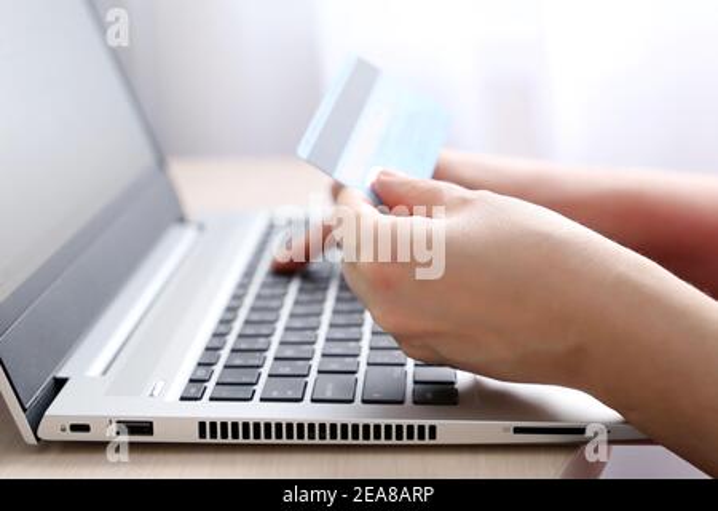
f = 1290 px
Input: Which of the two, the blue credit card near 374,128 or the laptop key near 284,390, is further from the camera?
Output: the blue credit card
